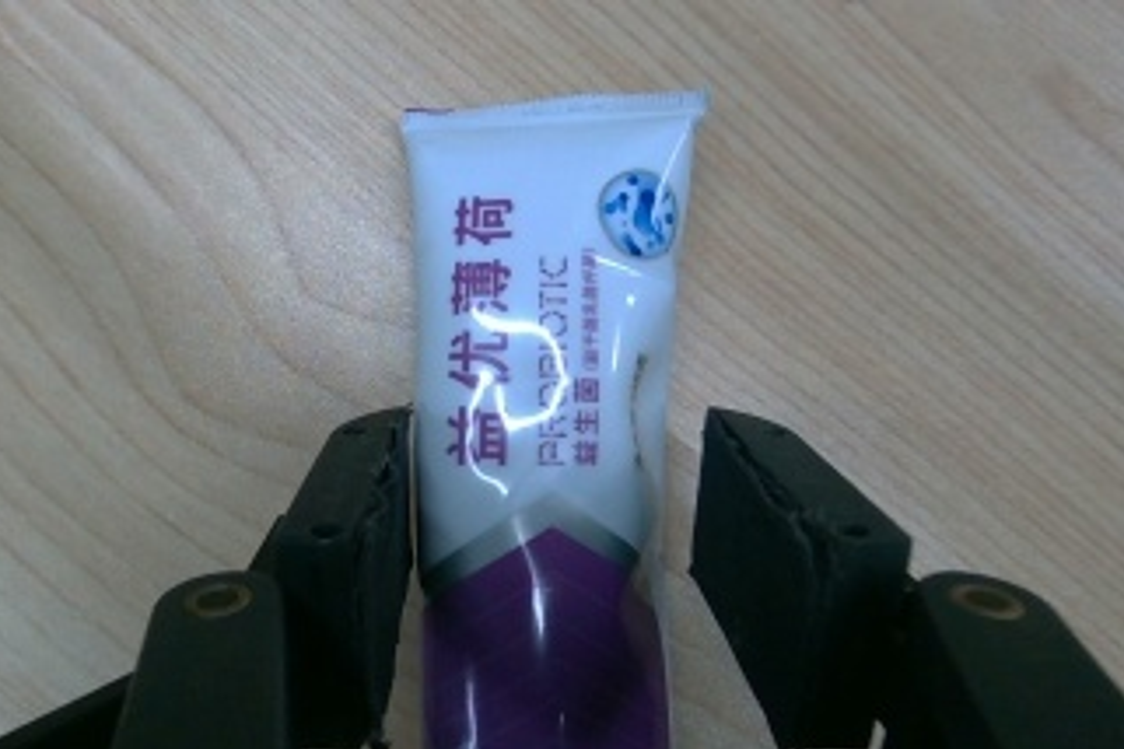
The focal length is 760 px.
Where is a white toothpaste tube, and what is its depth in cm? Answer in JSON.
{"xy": [547, 180], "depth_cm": 10.8}
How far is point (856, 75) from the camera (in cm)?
12.7
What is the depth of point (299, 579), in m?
0.07
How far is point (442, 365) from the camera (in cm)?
10.3
